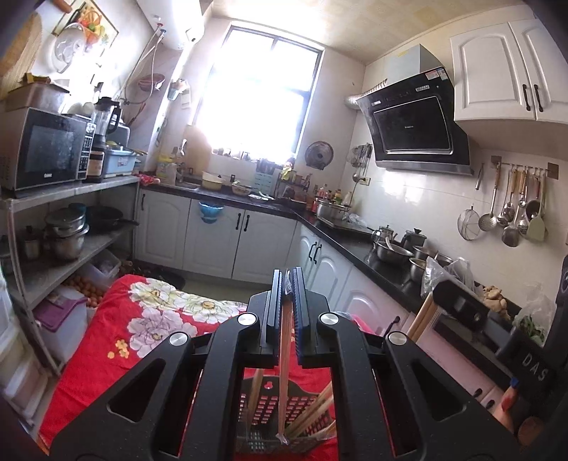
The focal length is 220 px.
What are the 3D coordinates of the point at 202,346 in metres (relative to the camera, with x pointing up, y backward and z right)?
(-0.045, -0.069, -0.030)

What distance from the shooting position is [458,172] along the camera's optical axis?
2.862ft

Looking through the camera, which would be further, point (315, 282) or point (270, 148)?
point (270, 148)

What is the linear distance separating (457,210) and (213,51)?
2567 millimetres

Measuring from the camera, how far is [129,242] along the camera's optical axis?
137.8 cm

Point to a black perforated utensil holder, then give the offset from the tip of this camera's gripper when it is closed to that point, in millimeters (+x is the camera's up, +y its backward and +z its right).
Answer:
(266, 411), offset (-245, -111, -26)

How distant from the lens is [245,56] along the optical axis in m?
1.855

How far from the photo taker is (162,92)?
1.409m

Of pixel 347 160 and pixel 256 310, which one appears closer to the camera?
pixel 256 310

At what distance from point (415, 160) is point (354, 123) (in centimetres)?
122.2

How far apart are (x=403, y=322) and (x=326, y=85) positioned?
7.774 feet

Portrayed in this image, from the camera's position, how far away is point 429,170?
109.6 cm

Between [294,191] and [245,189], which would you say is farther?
[294,191]

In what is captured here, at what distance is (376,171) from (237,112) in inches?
57.83

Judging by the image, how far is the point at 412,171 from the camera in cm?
131.6

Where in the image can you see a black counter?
[353,238]

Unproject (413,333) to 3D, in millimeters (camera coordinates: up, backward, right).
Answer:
(-76, -120, 91)

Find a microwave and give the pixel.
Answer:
(46, 149)

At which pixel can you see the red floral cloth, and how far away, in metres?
[152,319], 0.418 metres

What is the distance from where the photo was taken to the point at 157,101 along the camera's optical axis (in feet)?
4.653

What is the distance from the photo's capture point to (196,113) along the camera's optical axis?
187.5 centimetres
